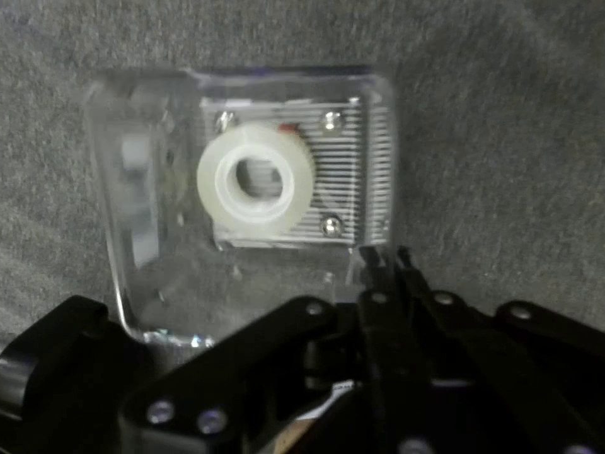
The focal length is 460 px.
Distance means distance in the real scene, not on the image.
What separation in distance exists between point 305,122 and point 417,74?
0.192 ft

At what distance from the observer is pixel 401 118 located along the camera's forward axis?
22.4 centimetres

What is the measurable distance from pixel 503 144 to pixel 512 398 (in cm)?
16.6

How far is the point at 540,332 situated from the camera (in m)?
0.111

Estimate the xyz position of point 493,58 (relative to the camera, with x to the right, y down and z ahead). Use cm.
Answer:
(8.6, -7.6, 20.9)

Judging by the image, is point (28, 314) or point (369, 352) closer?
point (369, 352)

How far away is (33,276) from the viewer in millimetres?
292

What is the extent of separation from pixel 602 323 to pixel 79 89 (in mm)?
303

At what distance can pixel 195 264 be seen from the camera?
0.860 feet

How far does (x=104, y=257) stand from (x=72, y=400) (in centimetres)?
8.7

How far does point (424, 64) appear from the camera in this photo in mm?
214

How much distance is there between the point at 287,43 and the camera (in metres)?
0.220

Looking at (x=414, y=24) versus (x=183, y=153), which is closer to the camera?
(x=414, y=24)

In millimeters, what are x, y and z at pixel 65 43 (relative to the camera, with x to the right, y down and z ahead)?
(-121, -93, 237)

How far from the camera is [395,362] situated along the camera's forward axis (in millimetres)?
92

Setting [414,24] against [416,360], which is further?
[414,24]

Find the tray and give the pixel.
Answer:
(179, 309)

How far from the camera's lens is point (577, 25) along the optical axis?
199 mm

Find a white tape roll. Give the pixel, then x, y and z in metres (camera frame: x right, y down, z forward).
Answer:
[305, 169], at (0.001, -0.029, 0.236)
